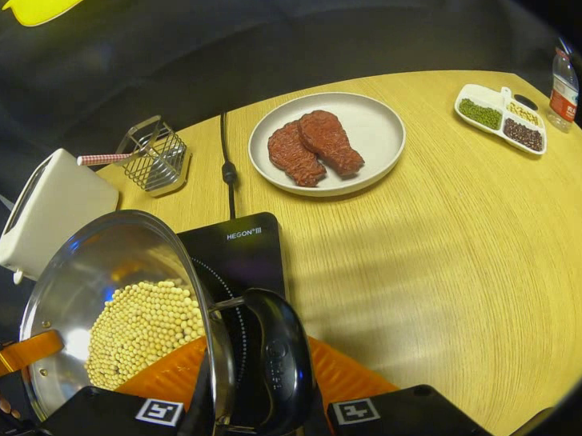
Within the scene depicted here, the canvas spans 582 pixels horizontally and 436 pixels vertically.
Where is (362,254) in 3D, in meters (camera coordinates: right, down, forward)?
(0.071, 0.039, 0.243)

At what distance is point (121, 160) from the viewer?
309mm

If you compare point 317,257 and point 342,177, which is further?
point 342,177

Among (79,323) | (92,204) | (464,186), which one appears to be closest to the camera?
(79,323)

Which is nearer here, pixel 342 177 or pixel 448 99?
pixel 342 177

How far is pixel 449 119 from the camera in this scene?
1.007 ft

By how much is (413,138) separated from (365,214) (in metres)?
0.15

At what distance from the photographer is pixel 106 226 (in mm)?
184

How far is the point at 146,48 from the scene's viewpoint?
30.7 centimetres

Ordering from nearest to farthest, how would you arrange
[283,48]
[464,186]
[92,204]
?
[464,186] → [92,204] → [283,48]

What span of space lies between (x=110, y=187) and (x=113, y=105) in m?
0.21

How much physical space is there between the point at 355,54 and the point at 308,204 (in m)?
0.36

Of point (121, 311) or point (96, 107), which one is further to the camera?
point (96, 107)

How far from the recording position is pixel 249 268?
0.20m

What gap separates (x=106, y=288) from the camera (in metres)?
0.20

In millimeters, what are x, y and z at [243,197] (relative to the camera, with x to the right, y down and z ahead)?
(-61, -31, 328)

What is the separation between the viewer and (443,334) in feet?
0.57

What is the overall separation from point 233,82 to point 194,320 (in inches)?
18.11

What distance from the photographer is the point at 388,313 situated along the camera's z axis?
0.20 metres

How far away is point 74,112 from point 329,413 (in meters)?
0.66

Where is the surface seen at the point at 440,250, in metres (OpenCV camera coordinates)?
(0.148, 0.034, 0.219)

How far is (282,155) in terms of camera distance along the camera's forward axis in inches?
12.55

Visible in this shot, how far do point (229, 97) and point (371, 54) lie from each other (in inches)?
11.80
